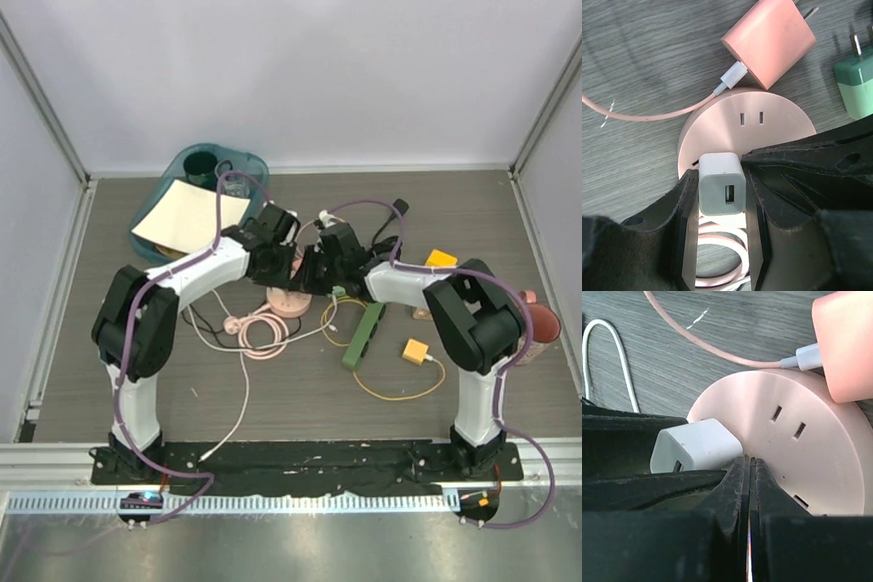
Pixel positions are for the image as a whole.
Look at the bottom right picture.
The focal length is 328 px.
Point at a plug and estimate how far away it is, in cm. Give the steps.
Location: (694, 448)
Opposite edges: (653, 448), (739, 442)
Size in pixels = sqrt((739 - 653)^2 + (448 - 442)^2) = 86 px
Physical size ≈ 3.7 cm
Distance from the camera = focal length * physical size / size in pixels = 328 * 3.7 / 86 = 14.1 cm
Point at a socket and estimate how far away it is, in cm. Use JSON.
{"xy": [824, 444], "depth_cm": 12.9}
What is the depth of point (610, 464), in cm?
13.1
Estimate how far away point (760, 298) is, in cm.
17.0
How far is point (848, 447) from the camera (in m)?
0.125
